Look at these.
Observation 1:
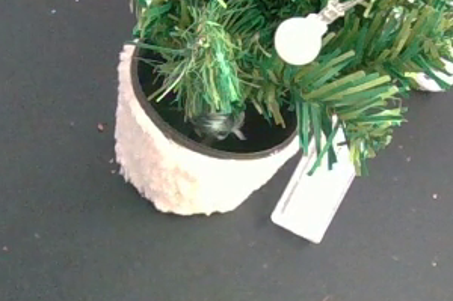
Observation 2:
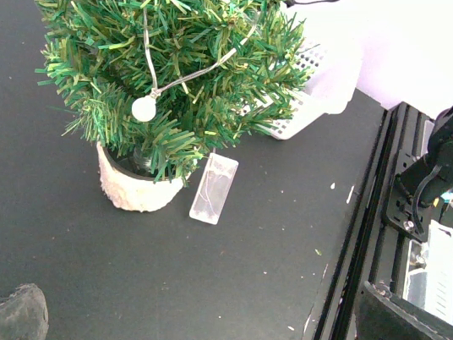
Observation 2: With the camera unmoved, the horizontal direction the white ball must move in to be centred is right.
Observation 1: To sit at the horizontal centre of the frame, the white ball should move left.
